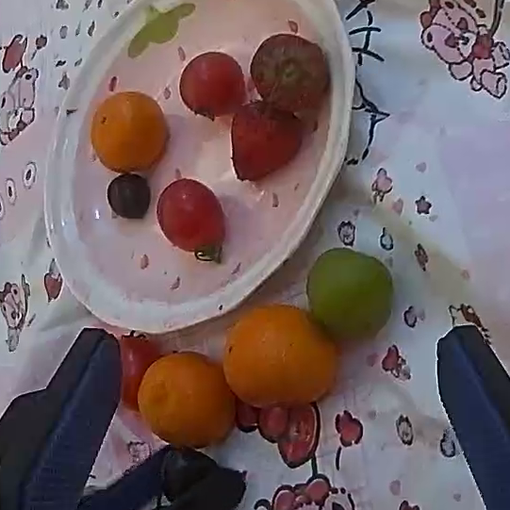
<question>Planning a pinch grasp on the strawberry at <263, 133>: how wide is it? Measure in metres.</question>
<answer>0.032 meters</answer>
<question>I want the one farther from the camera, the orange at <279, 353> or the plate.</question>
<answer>The plate</answer>
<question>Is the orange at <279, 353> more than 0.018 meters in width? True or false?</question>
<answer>True</answer>
